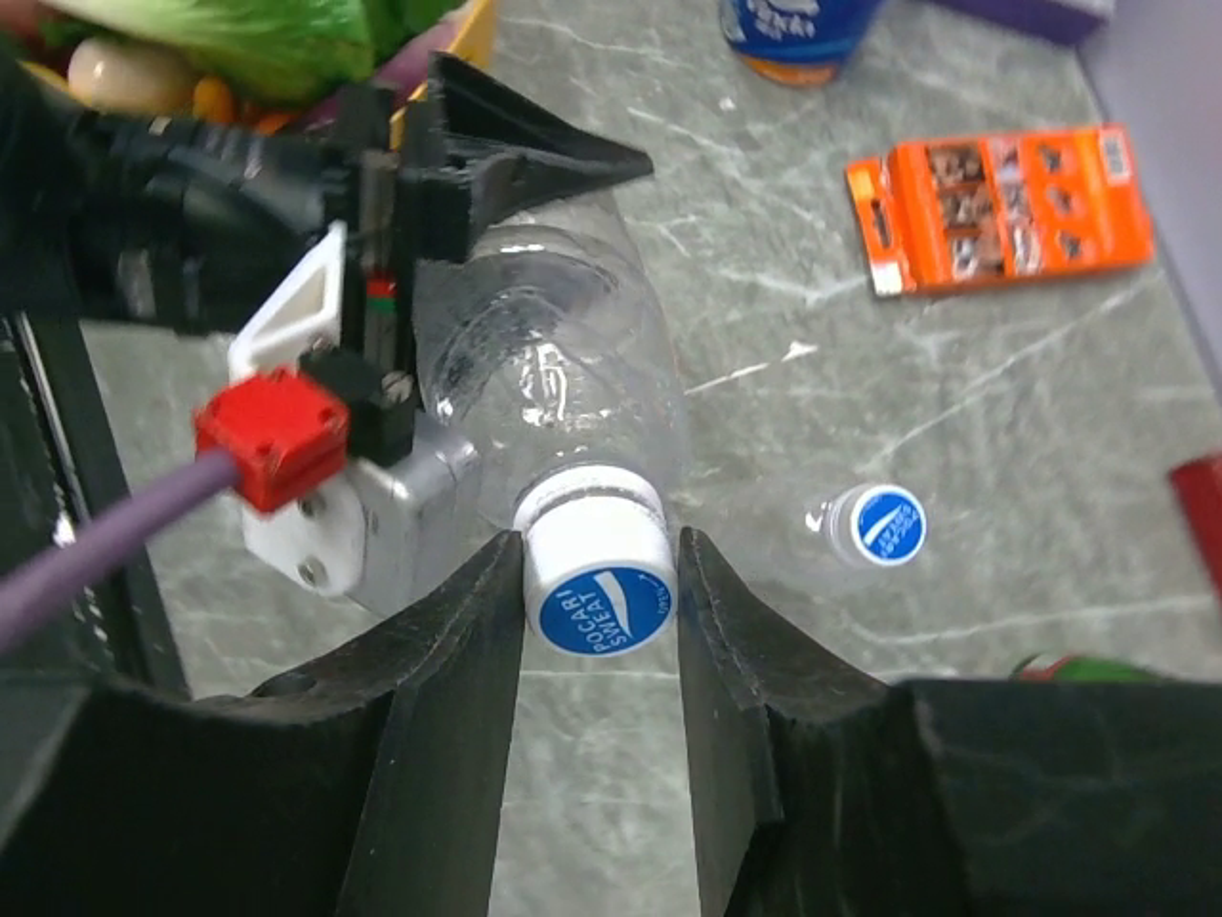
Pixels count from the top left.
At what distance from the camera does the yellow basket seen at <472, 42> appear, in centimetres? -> 39.5
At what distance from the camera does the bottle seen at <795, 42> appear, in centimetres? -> 47.8
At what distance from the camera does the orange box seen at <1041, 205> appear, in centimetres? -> 50.7
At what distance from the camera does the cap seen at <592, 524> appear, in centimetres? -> 14.0
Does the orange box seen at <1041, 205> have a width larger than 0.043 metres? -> yes
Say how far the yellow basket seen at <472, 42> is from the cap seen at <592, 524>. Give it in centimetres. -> 35.2
